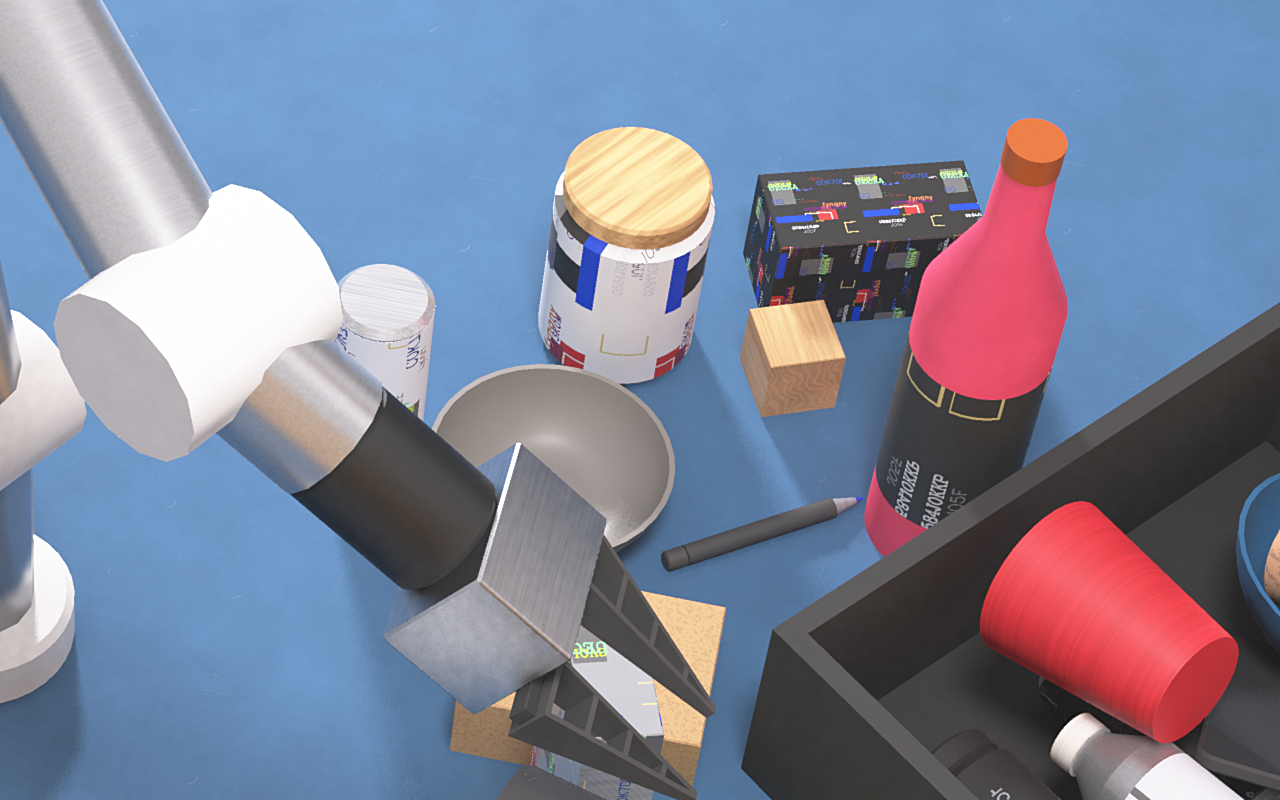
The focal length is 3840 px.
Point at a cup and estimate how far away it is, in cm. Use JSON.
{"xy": [1107, 625], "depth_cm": 187.8}
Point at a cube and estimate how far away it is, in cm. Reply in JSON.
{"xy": [792, 358], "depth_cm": 210.2}
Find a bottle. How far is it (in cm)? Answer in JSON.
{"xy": [975, 351], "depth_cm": 193.0}
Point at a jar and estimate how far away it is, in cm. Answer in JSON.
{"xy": [626, 254], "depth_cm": 205.0}
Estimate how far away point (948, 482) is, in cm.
200.8
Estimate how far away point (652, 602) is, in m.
1.979
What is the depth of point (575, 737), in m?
1.502
